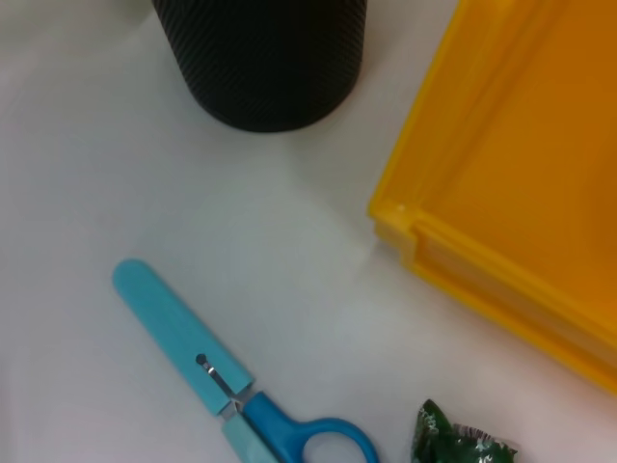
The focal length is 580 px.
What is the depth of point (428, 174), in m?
0.17
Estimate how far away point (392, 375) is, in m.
0.21
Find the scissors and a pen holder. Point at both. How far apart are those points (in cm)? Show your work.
Scissors: at (232, 387), depth ~ 20.7 cm
Pen holder: at (261, 58), depth ~ 20.1 cm
Difference across the image ~ 11.5 cm
Depth difference = 20.7 - 20.1 = 0.6 cm
Distance = sqrt(difference across the image**2 + depth difference**2) = sqrt(11.5**2 + 0.6**2) = 11.5 cm
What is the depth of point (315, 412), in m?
0.21
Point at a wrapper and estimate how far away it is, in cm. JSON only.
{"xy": [453, 439], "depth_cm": 19.0}
